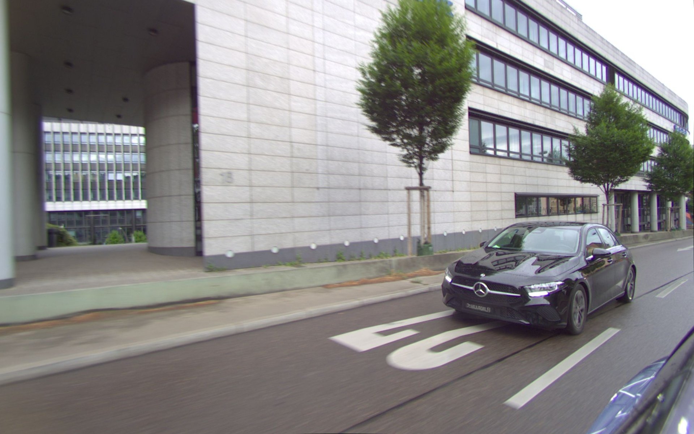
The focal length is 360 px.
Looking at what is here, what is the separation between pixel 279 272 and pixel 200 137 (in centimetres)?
442

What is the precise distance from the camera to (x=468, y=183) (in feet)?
60.2

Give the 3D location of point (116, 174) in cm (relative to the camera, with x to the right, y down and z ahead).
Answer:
(-4925, -805, 7829)

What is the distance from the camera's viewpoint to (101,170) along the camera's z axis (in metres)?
73.8

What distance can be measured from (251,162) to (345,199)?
3902 millimetres

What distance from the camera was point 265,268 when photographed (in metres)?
10.9

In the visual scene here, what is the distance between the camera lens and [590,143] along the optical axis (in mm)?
19017

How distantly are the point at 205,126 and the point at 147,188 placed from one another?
263 inches

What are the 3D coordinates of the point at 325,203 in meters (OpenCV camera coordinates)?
(-0.61, -0.33, 13.02)

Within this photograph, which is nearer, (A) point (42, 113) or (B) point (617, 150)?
(B) point (617, 150)

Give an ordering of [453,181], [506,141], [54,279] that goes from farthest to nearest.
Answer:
[506,141], [453,181], [54,279]

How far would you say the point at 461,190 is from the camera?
18.0 metres

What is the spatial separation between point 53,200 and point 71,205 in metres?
3.11

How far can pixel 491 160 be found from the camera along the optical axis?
19669 mm

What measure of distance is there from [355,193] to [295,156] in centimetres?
286

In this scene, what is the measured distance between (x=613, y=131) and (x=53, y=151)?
8803 centimetres

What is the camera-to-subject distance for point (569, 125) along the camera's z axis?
1016 inches

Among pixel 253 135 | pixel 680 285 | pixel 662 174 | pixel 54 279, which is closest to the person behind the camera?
pixel 680 285

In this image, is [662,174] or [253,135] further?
[662,174]

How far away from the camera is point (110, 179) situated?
241 feet

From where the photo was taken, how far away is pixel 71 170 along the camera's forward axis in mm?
70984

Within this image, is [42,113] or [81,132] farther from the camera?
[81,132]

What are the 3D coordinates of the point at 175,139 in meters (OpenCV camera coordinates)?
(-6.61, -2.80, 14.26)
